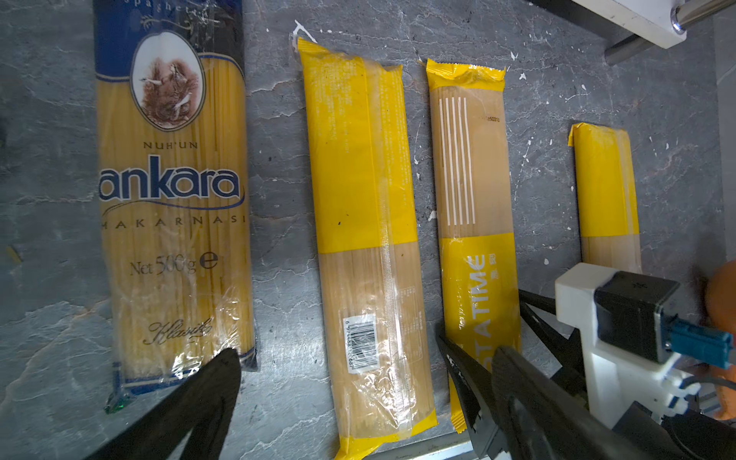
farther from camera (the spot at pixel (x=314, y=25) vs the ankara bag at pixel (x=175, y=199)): the spot at pixel (x=314, y=25)
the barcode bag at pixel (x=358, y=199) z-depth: 7.7 in
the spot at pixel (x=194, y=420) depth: 2.8 in
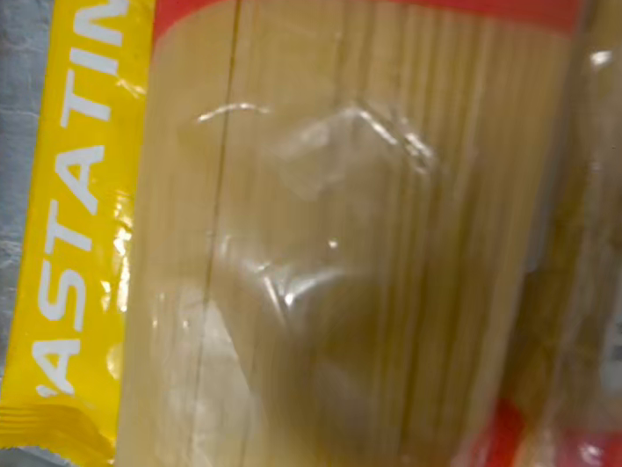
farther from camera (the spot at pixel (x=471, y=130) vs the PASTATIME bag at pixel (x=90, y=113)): the PASTATIME bag at pixel (x=90, y=113)
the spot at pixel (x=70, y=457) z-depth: 7.0 in
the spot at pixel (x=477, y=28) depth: 3.8 in
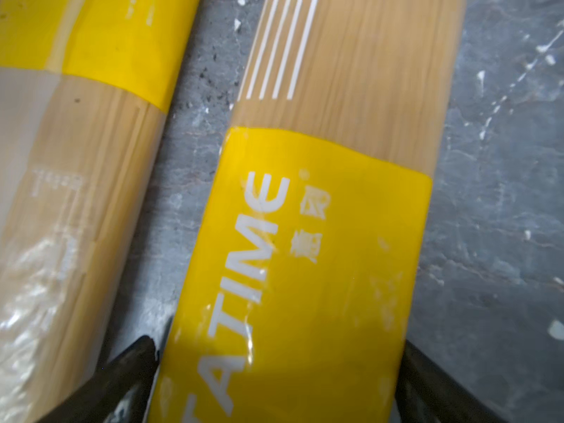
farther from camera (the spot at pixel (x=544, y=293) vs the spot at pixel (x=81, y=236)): the spot at pixel (x=544, y=293)
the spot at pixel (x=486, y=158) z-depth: 4.3 in
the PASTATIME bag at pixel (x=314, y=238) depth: 3.0 in
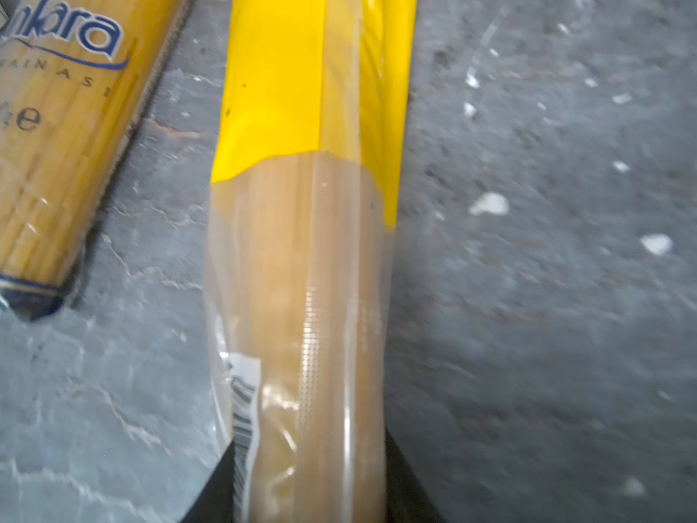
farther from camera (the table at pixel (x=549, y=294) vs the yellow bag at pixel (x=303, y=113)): the table
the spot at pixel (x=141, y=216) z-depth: 5.0 in
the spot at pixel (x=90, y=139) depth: 4.5 in
